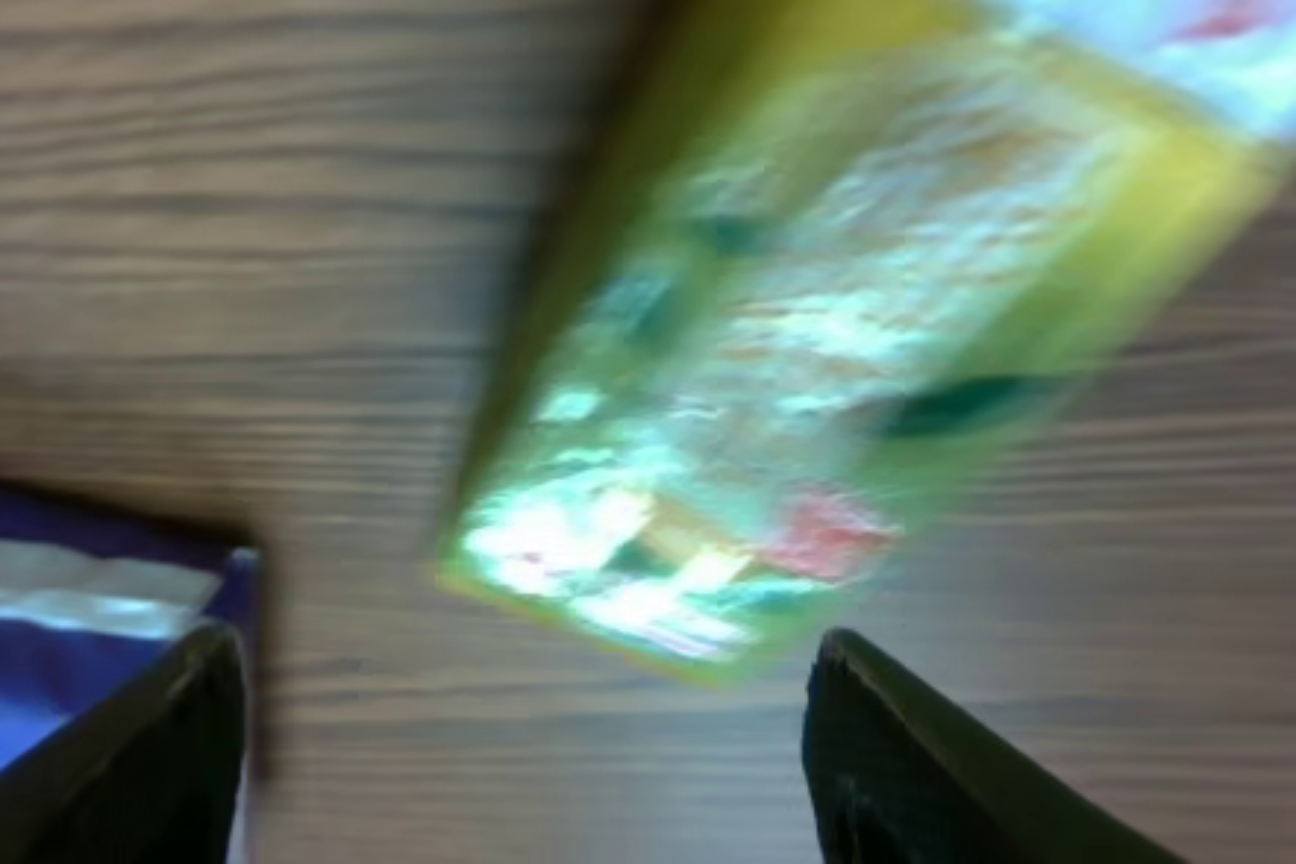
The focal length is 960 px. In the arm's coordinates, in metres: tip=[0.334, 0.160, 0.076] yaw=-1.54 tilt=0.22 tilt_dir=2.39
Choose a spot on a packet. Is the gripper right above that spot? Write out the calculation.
Packet: pixel (1053, 10)
Where the gripper would land: (568, 422)
Error right in the image ≈ 0.045 m
Error up in the image ≈ 0.058 m
Image right, in the arm's axes = (cos(yaw), sin(yaw)) = (cos(-1.54), sin(-1.54)) = (0.031, -1.000)
Image up, in the arm's axes = (-sin(yaw), cos(yaw)) = (1.000, 0.031)
Move = error right × image right + error up × image up = 0.045 × (0.031, -1.000) + 0.058 × (1.000, 0.031) = (0.059, -0.043) m
New position = tip + move = (0.334, 0.160) + (0.059, -0.043) = (0.393, 0.117) m
Distance to move = √(0.059² + (-0.043)²) = 0.073 m
Lined up (within 0.02 m)? 0.073 ≥ 0.02, so no
